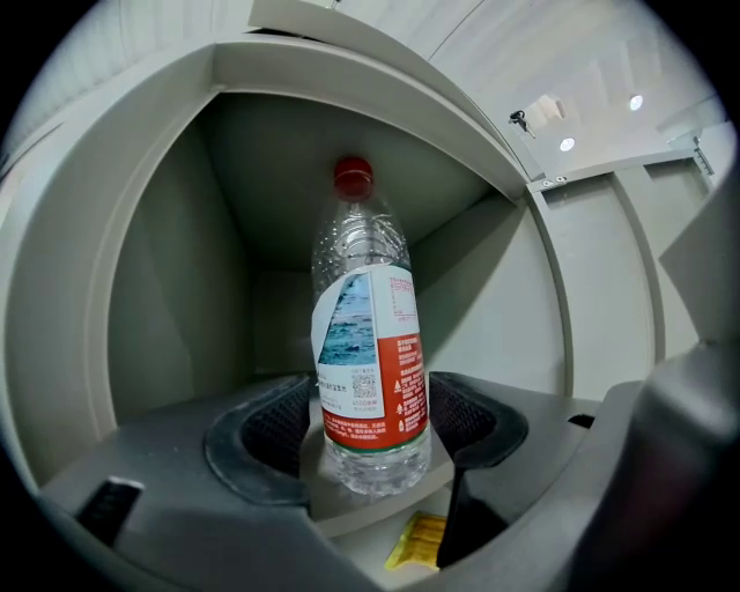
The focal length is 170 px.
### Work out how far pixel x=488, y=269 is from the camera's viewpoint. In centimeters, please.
18 cm.

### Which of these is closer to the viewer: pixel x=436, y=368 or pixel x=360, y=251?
Pixel x=360, y=251.

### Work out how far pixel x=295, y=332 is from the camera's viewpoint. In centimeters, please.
37 cm.

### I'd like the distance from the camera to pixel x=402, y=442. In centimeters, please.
6 cm.

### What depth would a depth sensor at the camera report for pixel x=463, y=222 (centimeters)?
21 cm.

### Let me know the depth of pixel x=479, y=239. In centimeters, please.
19 cm.

